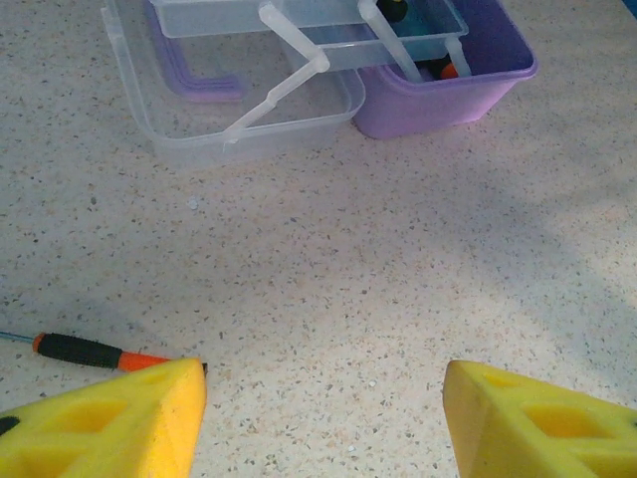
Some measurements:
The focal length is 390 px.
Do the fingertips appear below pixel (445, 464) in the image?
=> no
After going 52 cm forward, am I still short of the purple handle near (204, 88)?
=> no
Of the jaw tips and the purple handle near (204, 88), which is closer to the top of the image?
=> the purple handle near (204, 88)
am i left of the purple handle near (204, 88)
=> no
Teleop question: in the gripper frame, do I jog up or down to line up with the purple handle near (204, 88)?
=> up
